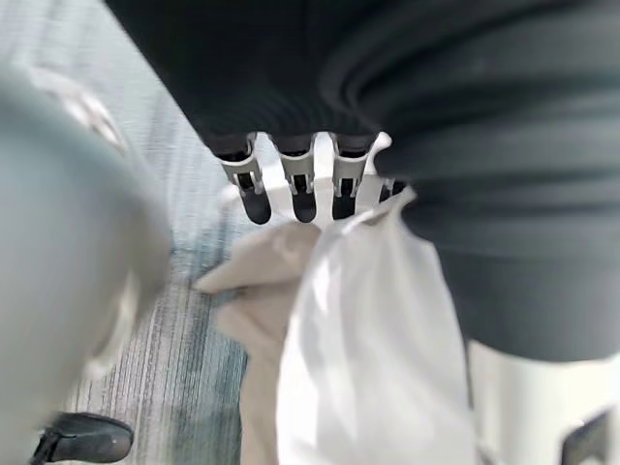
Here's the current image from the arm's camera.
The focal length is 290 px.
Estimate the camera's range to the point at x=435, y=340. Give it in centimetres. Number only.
12.9

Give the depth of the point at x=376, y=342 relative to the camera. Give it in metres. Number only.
0.148

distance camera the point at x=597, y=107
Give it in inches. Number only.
1.8

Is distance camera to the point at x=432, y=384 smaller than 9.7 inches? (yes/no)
Yes

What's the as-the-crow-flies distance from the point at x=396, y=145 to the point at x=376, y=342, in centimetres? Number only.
11.0

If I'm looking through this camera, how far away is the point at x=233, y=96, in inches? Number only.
3.1

